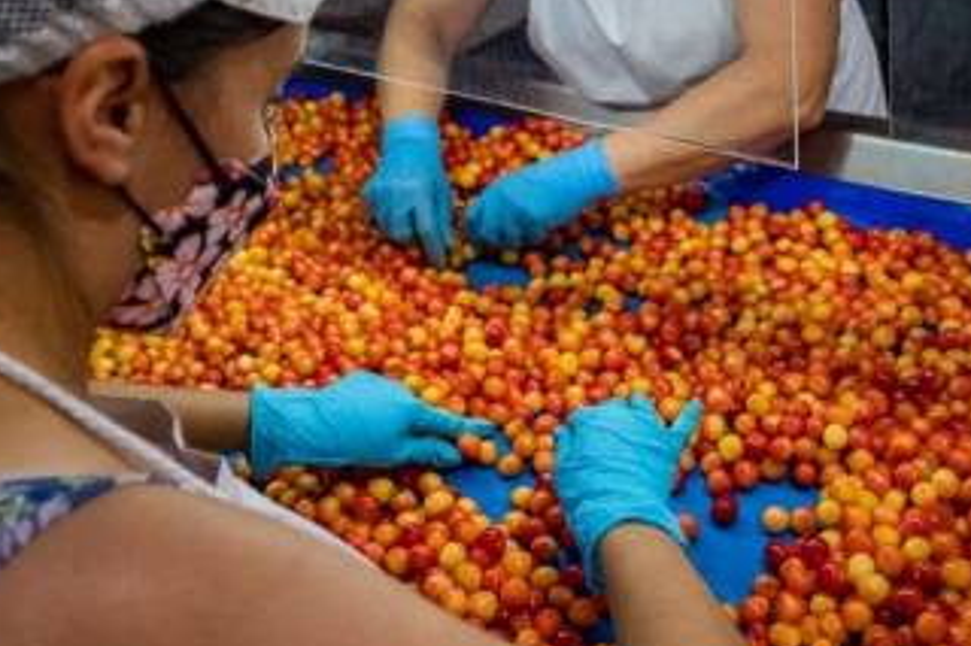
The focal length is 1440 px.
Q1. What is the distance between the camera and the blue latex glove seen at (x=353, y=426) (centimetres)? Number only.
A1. 117.4

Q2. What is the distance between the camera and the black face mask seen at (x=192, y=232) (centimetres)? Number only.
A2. 72.5

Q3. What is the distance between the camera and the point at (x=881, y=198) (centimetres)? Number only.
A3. 145.2

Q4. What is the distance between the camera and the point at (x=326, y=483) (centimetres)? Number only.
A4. 122.3

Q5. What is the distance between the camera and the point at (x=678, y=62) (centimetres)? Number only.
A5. 122.6

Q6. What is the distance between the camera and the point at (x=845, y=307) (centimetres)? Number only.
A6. 132.0

